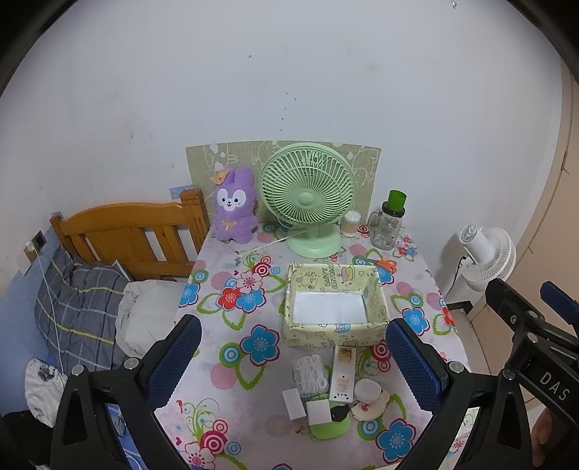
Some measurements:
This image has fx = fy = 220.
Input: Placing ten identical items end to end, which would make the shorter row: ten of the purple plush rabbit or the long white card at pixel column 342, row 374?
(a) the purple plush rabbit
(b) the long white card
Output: (b)
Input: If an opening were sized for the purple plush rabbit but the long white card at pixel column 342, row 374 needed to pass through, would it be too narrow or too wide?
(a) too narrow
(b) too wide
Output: (b)
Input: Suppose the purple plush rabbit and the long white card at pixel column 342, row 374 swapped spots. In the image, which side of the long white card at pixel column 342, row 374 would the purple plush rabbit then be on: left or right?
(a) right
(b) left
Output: (a)
